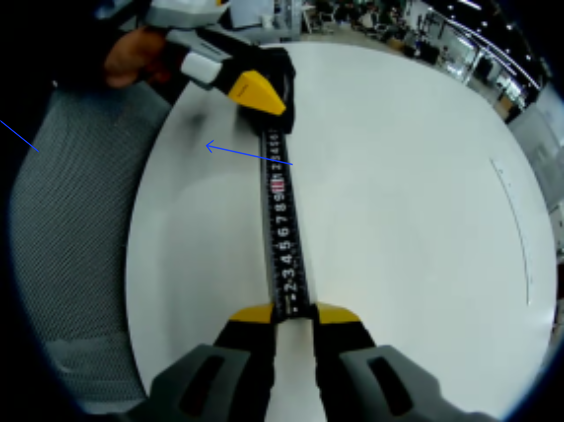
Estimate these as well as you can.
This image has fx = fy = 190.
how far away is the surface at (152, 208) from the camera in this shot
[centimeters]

16.1 cm

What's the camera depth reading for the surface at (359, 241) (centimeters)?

14.3 cm

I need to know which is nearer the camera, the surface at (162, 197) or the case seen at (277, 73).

The case seen at (277, 73)

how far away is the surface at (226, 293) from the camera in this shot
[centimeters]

13.0 cm

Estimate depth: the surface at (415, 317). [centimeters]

11.5 cm

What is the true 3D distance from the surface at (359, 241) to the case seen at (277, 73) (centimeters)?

16.8 cm

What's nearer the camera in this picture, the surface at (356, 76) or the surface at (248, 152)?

The surface at (248, 152)

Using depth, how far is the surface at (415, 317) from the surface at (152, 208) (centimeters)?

27.5 cm

